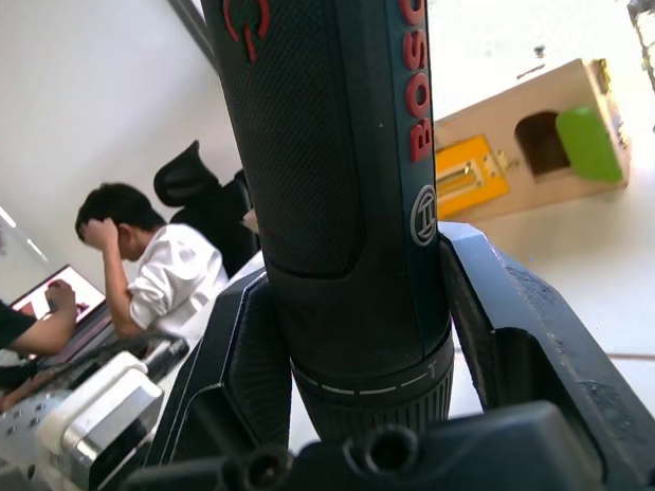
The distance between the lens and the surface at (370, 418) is 85 millimeters.
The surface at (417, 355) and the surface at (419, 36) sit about 55 millimeters from each other.
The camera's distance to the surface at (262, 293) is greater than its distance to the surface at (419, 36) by 22 millimeters.
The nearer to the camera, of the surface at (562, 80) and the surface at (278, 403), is the surface at (278, 403).
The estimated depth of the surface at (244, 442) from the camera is 67 millimeters.
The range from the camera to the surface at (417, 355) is 79 millimeters.
